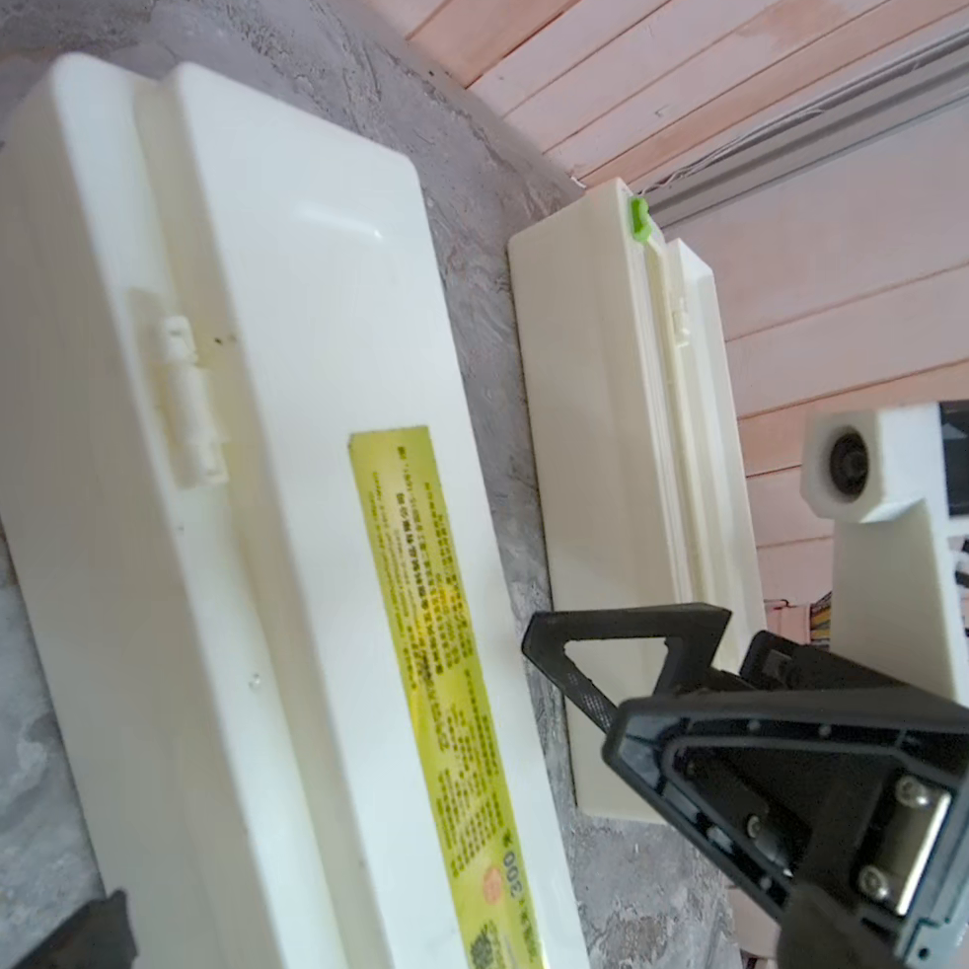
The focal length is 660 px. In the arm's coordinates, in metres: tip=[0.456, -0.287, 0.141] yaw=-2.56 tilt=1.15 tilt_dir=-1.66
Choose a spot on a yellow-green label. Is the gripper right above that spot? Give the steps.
Yellow-green label: at (392, 458)
Spot straight below the gripper: (235, 890)
Error right in the picture ≈ 0.016 m
Error up in the picture ≈ 0.081 m
Picture right, in the arm's axes = (cos(yaw), sin(yaw)) = (cos(-2.56), sin(-2.56)) = (-0.836, -0.549)
Picture up, in the arm's axes = (-sin(yaw), cos(yaw)) = (0.549, -0.836)
Move = error right × picture right + error up × picture up = 0.016 × (-0.836, -0.549) + 0.081 × (0.549, -0.836) = (0.031, -0.076) m
Target = tip + move = (0.456, -0.287) + (0.031, -0.076) = (0.487, -0.363) m
Distance to move = √(0.031² + (-0.076)²) = 0.082 m
Lined up (within 0.02 m)? 0.082 ≥ 0.02, so no
